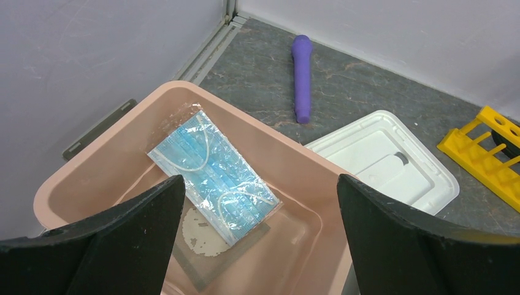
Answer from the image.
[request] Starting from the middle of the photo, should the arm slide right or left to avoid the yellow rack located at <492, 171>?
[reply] left
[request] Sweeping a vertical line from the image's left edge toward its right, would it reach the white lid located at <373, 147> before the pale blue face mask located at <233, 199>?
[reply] no
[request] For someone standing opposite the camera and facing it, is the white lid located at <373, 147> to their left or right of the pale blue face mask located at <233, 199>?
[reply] left
